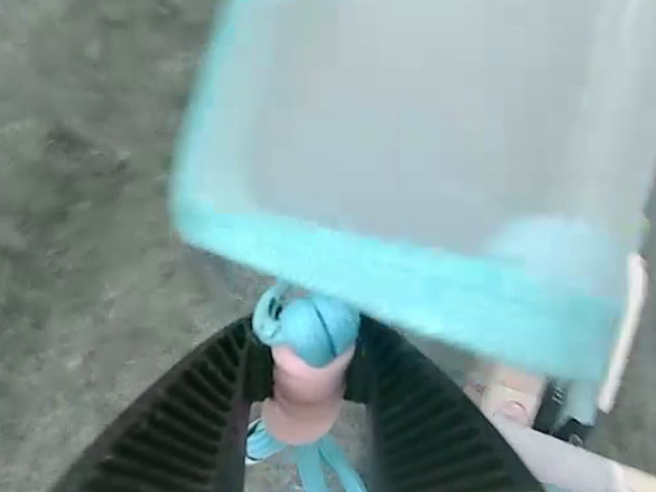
<question>Can you tell if the surface at (18, 432) is more than 83 millimetres away from the camera? Yes or no?</question>
<answer>Yes.</answer>
<question>Can you tell if the surface at (83, 120) is more than 300 millimetres away from the camera? Yes or no?</question>
<answer>No.</answer>
<question>Can you tell if the surface at (177, 55) is more than 260 millimetres away from the camera? Yes or no?</question>
<answer>No.</answer>
<question>Can you tell if the surface at (201, 176) is more than 350 millimetres away from the camera? Yes or no?</question>
<answer>No.</answer>
<question>Can you tell if the surface at (117, 184) is more than 70 millimetres away from the camera? Yes or no?</question>
<answer>Yes.</answer>
